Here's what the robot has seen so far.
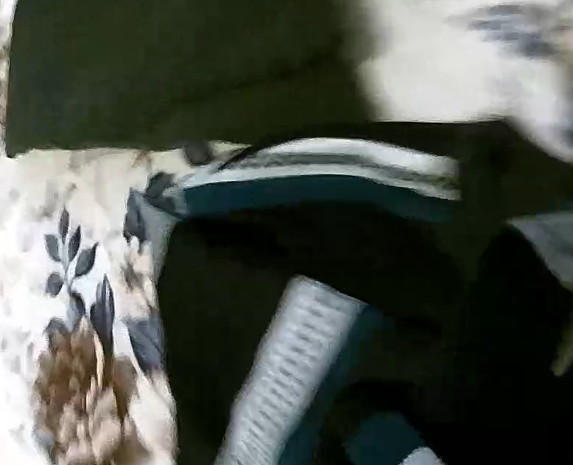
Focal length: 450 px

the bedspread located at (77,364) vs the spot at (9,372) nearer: The bedspread located at (77,364)
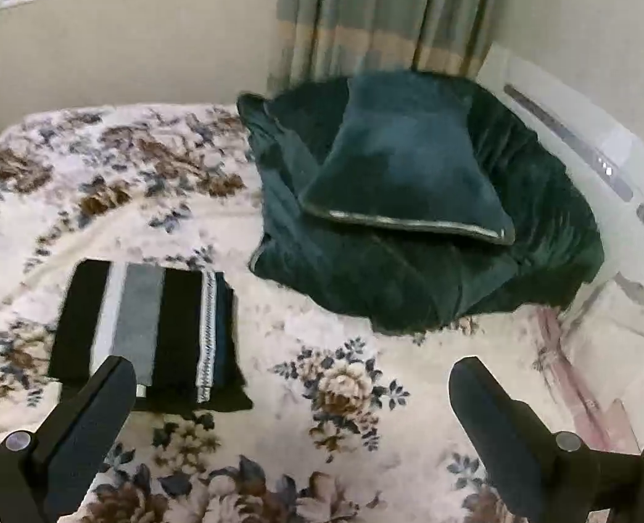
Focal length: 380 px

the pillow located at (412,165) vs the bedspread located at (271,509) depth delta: 207 mm
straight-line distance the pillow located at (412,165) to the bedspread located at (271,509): 578 mm
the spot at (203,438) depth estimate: 474 mm
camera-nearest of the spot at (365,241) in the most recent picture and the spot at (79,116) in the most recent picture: The spot at (365,241) in the most recent picture
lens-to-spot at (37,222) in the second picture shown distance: 678 mm
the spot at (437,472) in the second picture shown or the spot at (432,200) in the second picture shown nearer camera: The spot at (437,472) in the second picture shown
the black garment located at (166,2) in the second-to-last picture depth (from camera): 249 mm
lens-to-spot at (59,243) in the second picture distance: 650 mm
